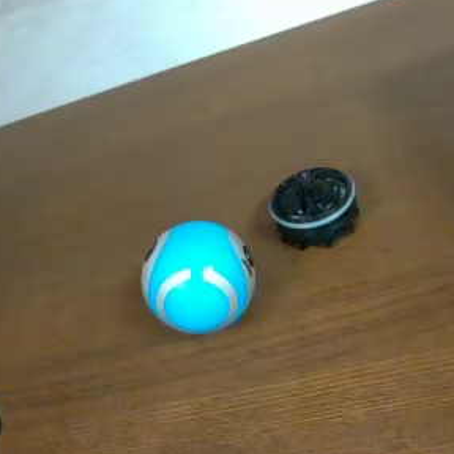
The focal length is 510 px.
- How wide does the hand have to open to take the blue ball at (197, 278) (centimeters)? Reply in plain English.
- The real width of the blue ball at (197, 278) is roughly 5.7 centimeters.
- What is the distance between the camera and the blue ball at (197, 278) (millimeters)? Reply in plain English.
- From where the picture was taken, the blue ball at (197, 278) is about 250 millimeters away.
